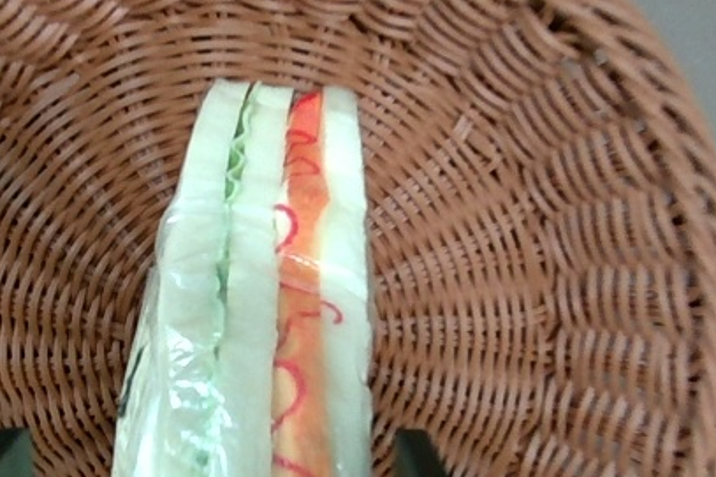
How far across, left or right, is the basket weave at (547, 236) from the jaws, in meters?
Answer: right by 0.108 meters
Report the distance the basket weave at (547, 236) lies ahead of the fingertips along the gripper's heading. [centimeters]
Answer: 7.7 centimeters
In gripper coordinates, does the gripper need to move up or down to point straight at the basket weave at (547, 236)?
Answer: up
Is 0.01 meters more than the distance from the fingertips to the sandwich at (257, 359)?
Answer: no
